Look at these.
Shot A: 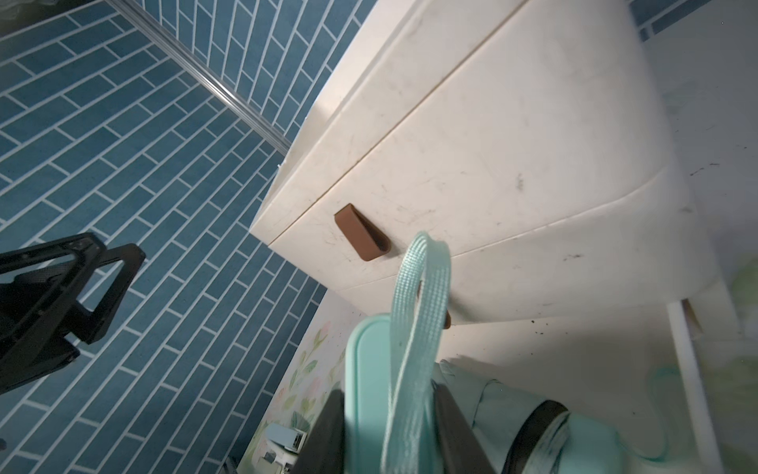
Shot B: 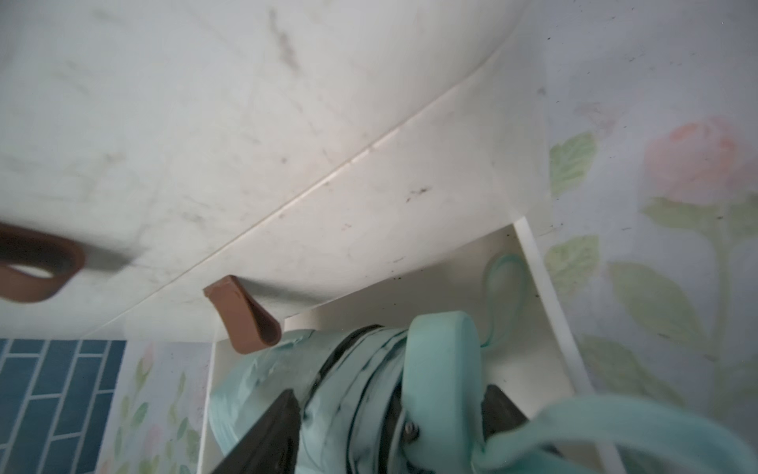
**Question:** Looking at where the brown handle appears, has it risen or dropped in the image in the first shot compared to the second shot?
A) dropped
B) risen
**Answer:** B

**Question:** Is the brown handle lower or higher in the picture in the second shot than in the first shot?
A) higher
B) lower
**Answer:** B

